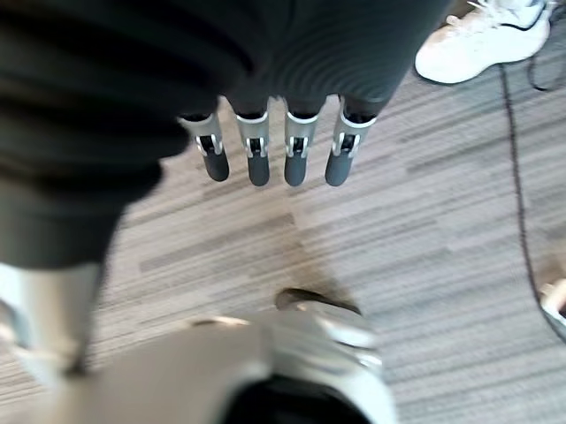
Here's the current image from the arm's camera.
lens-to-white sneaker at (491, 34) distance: 475 mm.
